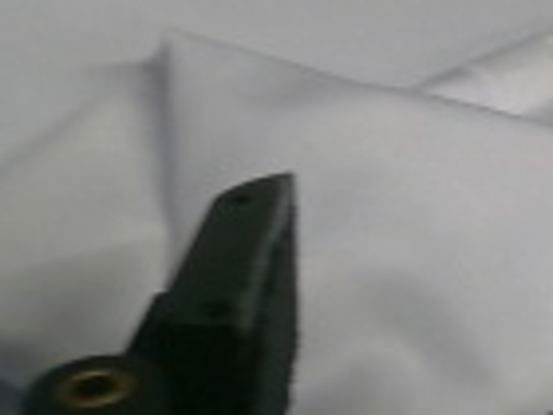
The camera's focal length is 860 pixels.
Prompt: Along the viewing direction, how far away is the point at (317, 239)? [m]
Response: Approx. 0.165 m.

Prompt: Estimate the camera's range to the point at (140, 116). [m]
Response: Approx. 0.172 m.

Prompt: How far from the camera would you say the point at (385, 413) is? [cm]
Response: Approx. 15.0 cm.

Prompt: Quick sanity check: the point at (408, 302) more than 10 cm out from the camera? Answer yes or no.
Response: Yes.

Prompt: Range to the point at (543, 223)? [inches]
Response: Approx. 7.0 in.

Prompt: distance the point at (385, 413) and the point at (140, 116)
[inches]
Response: Approx. 2.9 in.

